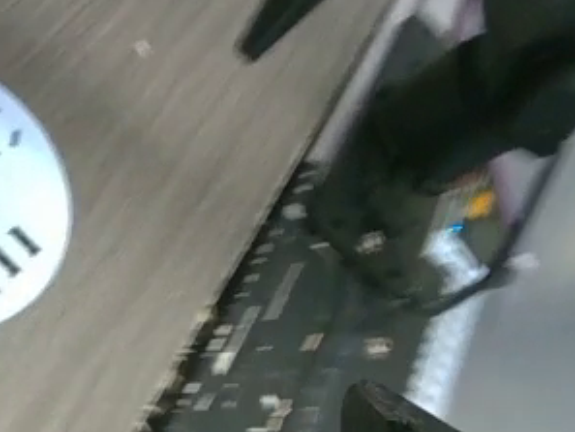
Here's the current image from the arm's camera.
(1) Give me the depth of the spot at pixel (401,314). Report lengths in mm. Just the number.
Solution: 446
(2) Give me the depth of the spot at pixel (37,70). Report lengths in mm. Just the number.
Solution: 361
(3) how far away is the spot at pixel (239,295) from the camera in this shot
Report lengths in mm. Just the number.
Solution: 386
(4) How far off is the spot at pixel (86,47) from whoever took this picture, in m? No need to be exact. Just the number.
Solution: 0.38
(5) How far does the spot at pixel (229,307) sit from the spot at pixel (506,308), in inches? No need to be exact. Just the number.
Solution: 8
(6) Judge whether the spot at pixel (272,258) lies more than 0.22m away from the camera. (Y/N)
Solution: Y
